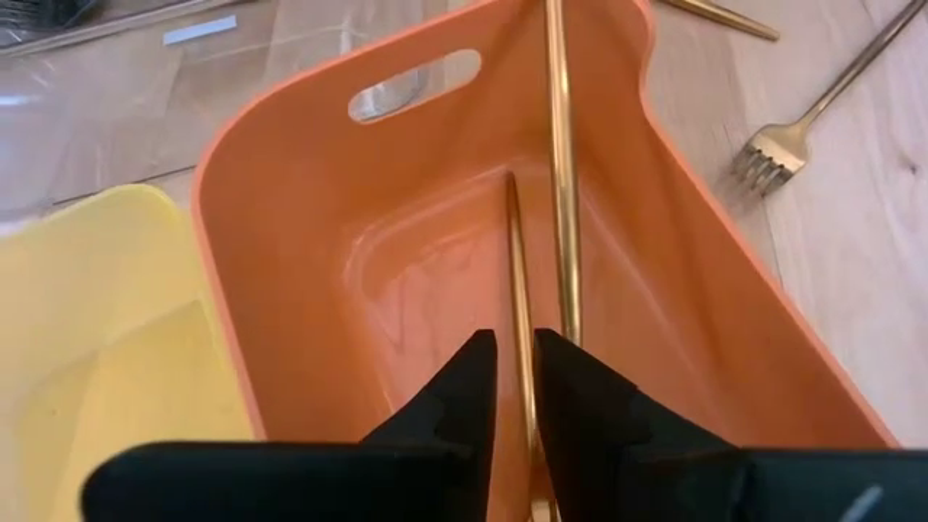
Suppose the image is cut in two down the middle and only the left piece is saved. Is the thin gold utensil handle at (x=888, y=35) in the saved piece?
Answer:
no
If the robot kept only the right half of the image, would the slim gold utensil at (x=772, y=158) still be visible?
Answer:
yes
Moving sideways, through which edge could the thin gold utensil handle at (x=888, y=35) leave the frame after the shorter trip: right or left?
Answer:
right
